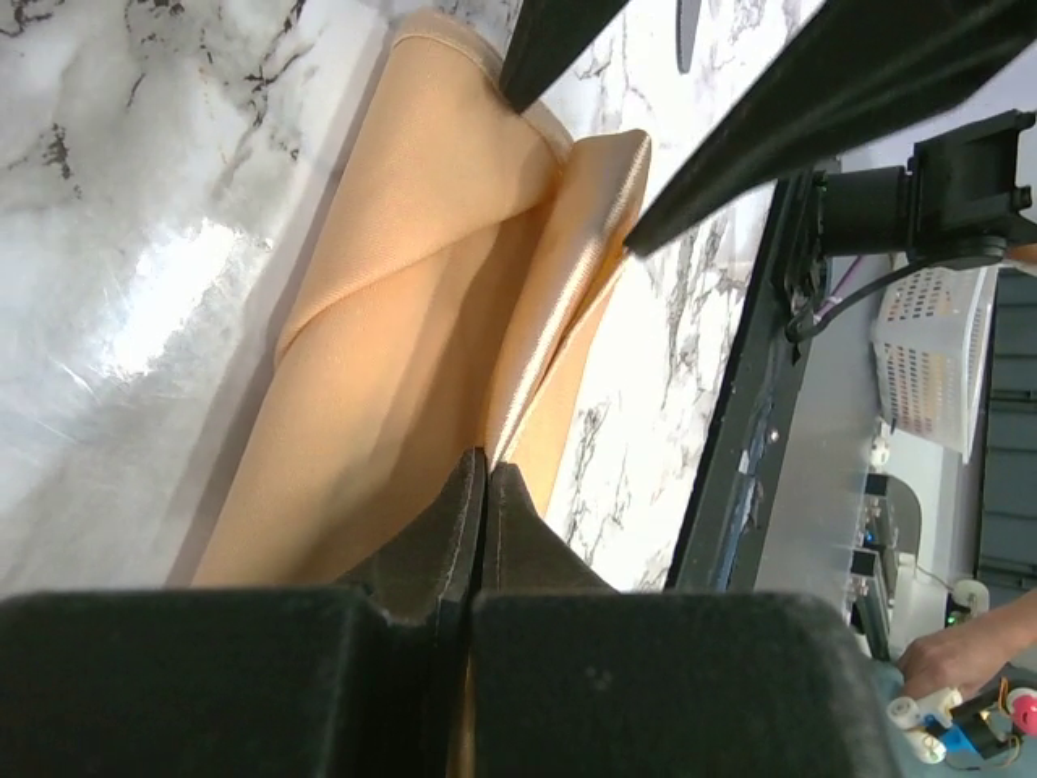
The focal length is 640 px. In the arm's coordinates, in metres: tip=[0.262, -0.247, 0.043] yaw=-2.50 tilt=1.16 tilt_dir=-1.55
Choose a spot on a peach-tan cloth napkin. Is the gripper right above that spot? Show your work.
Peach-tan cloth napkin: at (438, 336)
Where the gripper would land: (410, 466)
Offset right in the image ≈ -0.001 m
Offset up in the image ≈ 0.033 m
Image right, in the arm's axes = (cos(yaw), sin(yaw)) = (cos(-2.50), sin(-2.50)) = (-0.801, -0.598)
Image up, in the arm's axes = (-sin(yaw), cos(yaw)) = (0.598, -0.801)
Move = offset right · image right + offset up · image up = -0.001 · (-0.801, -0.598) + 0.033 · (0.598, -0.801) = (0.021, -0.026) m
New position = tip + move = (0.262, -0.247) + (0.021, -0.026) = (0.283, -0.273) m
Length of the move = √(0.021² + (-0.026)²) = 0.033 m
Lined up (within 0.02 m)? 0.033 ≥ 0.02, so no
